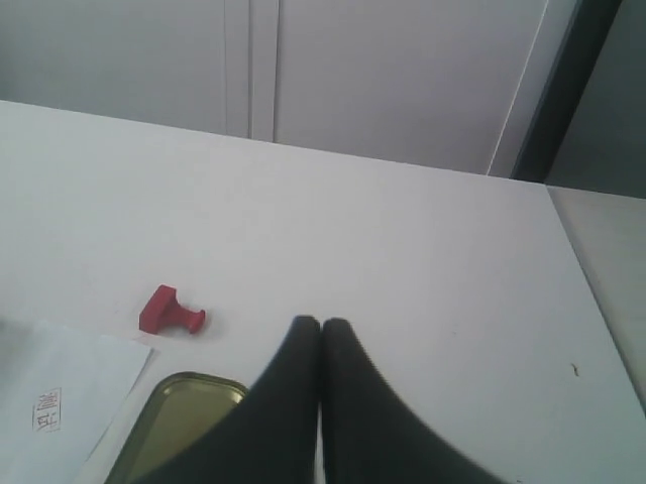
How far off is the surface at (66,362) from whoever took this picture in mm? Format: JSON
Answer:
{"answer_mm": 448}
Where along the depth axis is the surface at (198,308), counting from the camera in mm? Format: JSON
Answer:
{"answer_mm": 507}
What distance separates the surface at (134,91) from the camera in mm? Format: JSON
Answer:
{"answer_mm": 1051}
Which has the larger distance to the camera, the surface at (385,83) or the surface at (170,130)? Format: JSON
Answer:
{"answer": "surface at (385,83)"}
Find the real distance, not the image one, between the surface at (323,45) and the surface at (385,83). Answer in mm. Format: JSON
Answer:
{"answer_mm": 133}
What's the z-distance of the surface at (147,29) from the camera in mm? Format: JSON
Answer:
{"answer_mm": 977}
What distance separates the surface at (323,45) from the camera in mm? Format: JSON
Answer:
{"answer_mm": 920}
